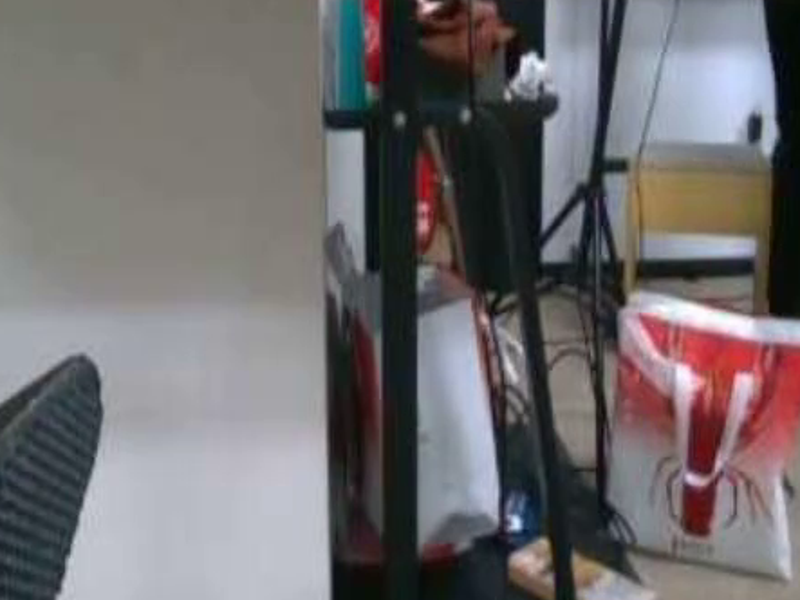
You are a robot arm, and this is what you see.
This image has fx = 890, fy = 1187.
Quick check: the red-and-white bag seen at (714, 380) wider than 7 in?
yes
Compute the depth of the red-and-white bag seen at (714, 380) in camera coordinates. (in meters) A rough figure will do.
1.35 m
